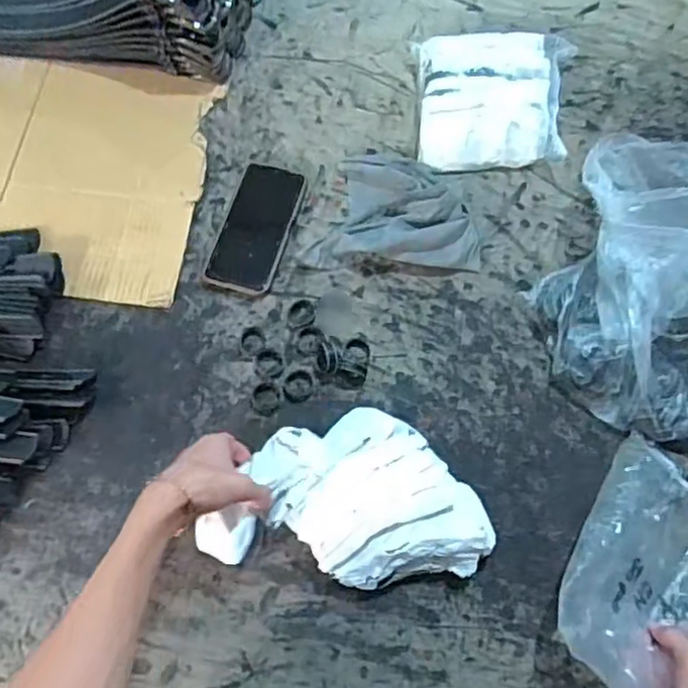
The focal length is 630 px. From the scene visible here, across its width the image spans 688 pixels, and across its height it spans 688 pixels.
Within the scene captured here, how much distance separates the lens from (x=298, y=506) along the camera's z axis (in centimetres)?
57.8

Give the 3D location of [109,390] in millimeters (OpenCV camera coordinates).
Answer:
(-251, 50, 674)

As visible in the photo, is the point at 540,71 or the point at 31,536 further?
the point at 540,71

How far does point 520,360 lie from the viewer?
0.682 metres

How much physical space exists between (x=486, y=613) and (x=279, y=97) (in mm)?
647

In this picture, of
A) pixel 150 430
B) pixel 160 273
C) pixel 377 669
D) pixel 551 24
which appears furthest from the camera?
pixel 551 24

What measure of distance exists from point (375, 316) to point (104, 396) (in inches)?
12.01

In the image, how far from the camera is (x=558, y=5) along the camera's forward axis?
83.8 cm

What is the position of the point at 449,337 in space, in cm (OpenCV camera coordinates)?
(11.6, -0.7, 69.4)

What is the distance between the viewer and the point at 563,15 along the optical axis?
833 millimetres

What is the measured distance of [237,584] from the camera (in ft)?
2.016

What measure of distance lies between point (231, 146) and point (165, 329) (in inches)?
9.81

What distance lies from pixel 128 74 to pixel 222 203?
0.255 meters

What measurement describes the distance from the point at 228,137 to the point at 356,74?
188 millimetres

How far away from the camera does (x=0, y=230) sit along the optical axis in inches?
29.89

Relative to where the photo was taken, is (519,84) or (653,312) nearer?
(653,312)

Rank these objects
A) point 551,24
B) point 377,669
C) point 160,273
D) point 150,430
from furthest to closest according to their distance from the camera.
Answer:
point 551,24 > point 160,273 > point 150,430 > point 377,669

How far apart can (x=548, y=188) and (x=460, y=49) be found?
0.202 metres

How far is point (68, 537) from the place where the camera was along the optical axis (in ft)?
2.066

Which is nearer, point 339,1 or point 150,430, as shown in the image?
point 150,430

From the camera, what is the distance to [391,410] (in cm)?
66.9

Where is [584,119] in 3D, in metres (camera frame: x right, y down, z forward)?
(0.299, -0.279, 0.782)

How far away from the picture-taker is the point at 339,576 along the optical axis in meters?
0.579
